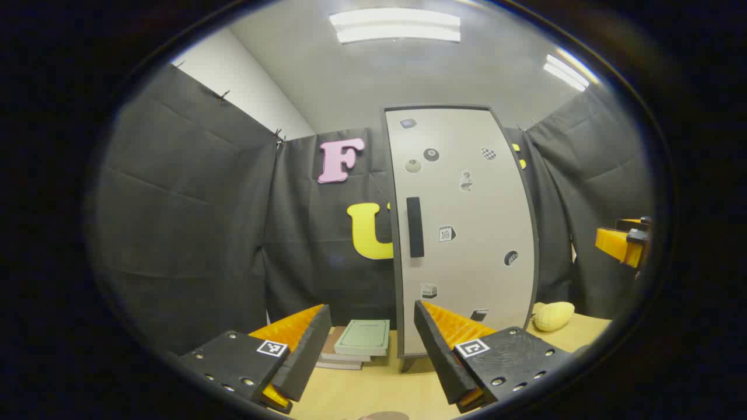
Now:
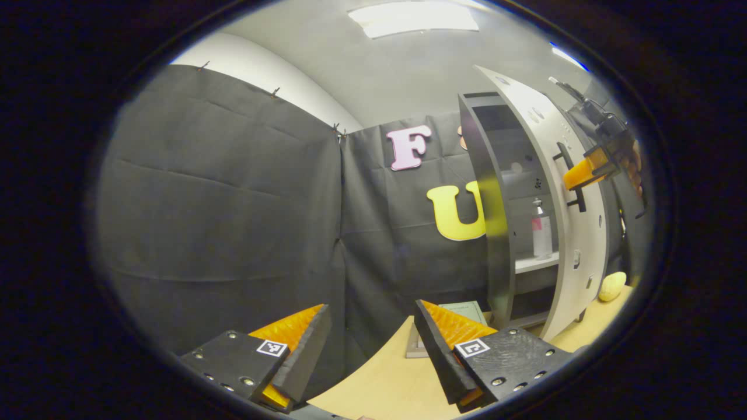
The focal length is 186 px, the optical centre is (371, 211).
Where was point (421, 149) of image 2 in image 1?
[350, 163]
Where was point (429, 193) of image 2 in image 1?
[350, 209]
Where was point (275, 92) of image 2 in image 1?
[224, 95]
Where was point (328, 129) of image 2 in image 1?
[269, 134]
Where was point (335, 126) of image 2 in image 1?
[277, 132]
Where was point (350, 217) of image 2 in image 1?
[273, 226]
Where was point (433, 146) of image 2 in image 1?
[363, 161]
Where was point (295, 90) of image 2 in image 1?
[252, 91]
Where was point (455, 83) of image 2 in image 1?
[411, 94]
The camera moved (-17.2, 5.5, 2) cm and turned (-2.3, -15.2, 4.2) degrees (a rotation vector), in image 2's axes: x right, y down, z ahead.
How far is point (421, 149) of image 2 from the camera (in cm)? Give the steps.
Match in image 1: (350, 163)
Lens distortion: too large to triangulate
Depth ≈ 107.9 cm
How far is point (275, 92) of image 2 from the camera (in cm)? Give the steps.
Match in image 1: (224, 95)
Lens distortion: too large to triangulate
Depth ≈ 80.2 cm
